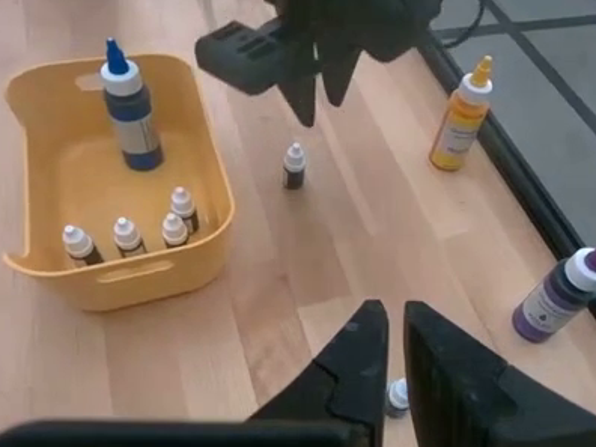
Measured from the camera, the orange squeeze bottle near (464, 119) is forty-four centimetres away.
To grasp the taller blue-capped bottle near (133, 109), the gripper must open about three centimetres.
As the crow flies, the orange squeeze bottle near (464, 119) to the taller blue-capped bottle near (133, 109) is twenty-eight centimetres.
To fit around the orange squeeze bottle near (464, 119), the fingers should spread four centimetres.
